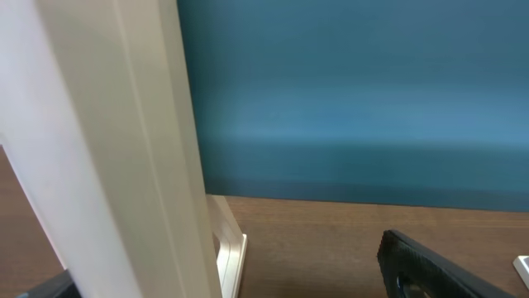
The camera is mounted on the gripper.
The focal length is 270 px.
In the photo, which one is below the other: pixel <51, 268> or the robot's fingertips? pixel <51, 268>
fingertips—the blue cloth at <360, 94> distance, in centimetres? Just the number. 6.0
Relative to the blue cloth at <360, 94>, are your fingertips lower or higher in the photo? lower
